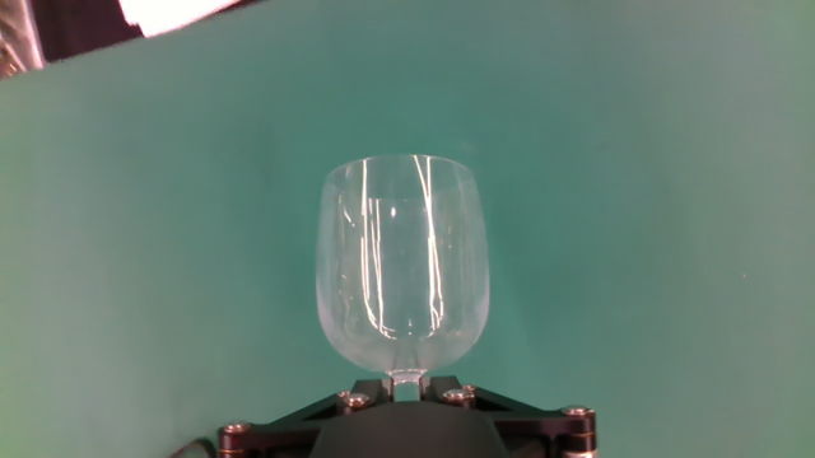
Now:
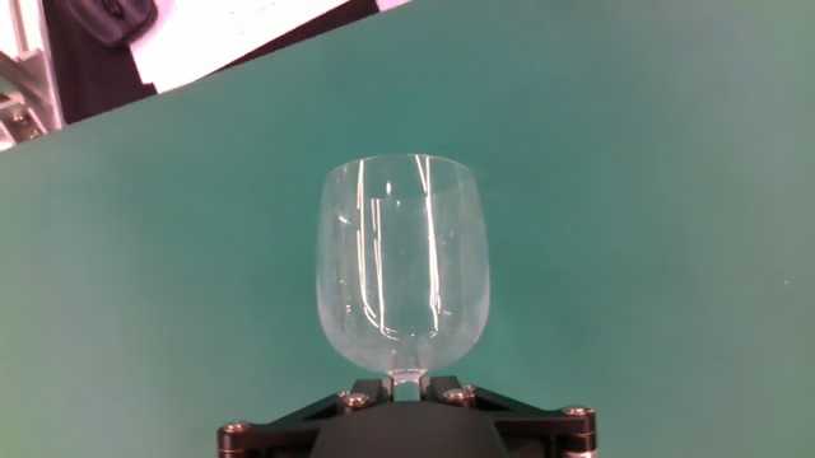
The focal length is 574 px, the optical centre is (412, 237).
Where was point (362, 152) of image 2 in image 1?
[356, 120]
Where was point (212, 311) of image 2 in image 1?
[202, 270]
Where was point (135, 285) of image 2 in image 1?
[124, 239]
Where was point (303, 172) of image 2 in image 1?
[296, 136]
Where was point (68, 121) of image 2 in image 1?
[48, 59]
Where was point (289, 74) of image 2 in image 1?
[284, 28]
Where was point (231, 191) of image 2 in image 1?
[221, 149]
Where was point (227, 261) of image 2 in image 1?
[217, 221]
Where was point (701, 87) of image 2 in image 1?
[690, 83]
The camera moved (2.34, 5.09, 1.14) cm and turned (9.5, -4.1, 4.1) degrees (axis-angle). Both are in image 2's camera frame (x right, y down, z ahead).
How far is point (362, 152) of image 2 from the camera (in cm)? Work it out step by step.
In image 1: (356, 120)
Lens distortion: small
Without the rotation = (356, 120) rotated by (-9.5, 4.1, -4.1) degrees = (393, 220)
Parallax in y = 220 - 152 = 68 px
Pixels from centre = 220 - 237 = -17 px
Depth = (focal length * move down - pixels from centre * move ahead) / parallax = (574 * 5.09 - (-17) * 1.14) / 68 = (2921.66 - (-19.38)) / 68 = 2941.04 / 68 = 43.3 cm
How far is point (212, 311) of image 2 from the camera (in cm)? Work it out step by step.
In image 1: (202, 270)
Lens distortion: small
Without the rotation = (202, 270) rotated by (-9.5, 4.1, -4.1) degrees = (249, 379)
Parallax in y = 379 - 311 = 68 px
Pixels from centre = 379 - 237 = 142 px
Depth = (focal length * move down - pixels from centre * move ahead) / parallax = (574 * 5.09 - 142 * 1.14) / 68 = (2921.66 - 161.88) / 68 = 2759.78 / 68 = 40.6 cm
